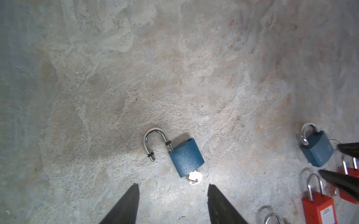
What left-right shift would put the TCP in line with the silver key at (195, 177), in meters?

0.031 right

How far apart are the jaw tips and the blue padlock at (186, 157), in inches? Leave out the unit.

2.7

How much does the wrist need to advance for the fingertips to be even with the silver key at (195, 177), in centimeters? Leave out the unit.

5.6

